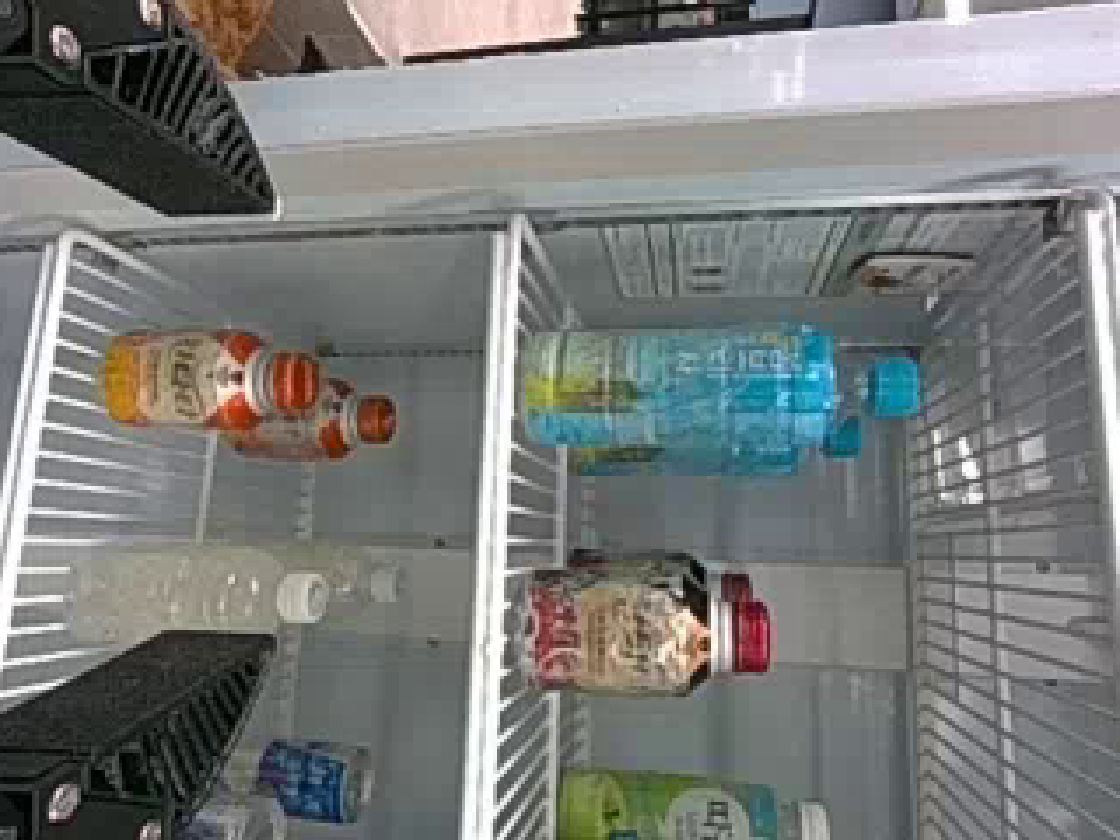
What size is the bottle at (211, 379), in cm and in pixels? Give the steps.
Physical span ≈ 13.3 cm
Edge pixels: (99, 379), (320, 379)
Span in the image = 320 − 99 = 221 px
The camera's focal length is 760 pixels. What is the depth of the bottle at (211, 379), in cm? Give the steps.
Distance from the camera = focal length × physical span ÷ span in the image = 760 × 13.3 ÷ 221 = 45.7 cm
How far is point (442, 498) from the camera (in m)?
0.746
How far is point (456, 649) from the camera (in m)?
0.715
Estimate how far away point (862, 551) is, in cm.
66.3
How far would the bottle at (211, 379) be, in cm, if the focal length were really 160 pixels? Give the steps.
Distance from the camera = focal length × physical span ÷ span in the image = 160 × 13.3 ÷ 221 = 9.6 cm
